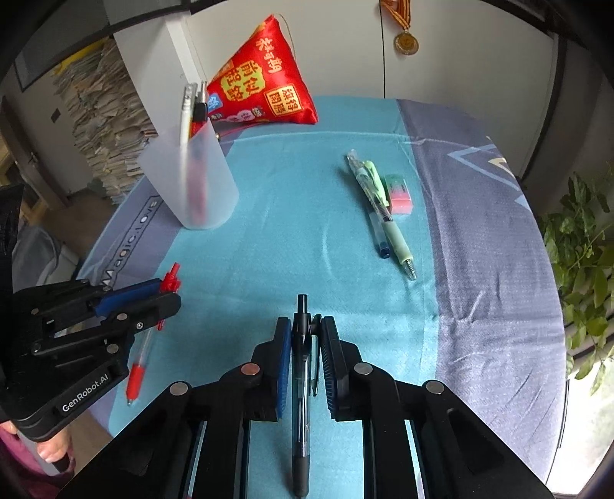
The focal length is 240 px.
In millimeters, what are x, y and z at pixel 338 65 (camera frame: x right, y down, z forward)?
(88, -512, 452)

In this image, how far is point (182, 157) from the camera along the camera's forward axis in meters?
0.15

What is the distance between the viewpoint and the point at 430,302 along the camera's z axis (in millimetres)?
151

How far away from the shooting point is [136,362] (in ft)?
0.49

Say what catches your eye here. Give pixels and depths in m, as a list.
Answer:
- red triangular satin pouch (265,88): 0.267 m
- black pen (301,392): 0.110 m

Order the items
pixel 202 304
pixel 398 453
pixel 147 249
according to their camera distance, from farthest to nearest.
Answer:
1. pixel 147 249
2. pixel 202 304
3. pixel 398 453

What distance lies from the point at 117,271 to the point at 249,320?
0.618 ft

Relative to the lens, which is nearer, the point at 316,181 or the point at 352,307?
the point at 352,307

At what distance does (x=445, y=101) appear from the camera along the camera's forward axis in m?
0.45

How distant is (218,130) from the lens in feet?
1.18

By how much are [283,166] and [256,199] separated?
6.1 cm

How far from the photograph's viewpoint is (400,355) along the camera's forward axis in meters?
0.14

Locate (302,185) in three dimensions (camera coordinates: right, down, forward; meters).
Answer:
(-0.003, -0.081, 0.237)

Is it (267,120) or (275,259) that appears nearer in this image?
(275,259)

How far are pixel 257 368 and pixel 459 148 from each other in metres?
0.34

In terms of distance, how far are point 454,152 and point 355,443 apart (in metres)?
0.33

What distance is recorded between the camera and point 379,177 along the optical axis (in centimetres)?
22.6

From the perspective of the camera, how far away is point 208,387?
0.227 ft
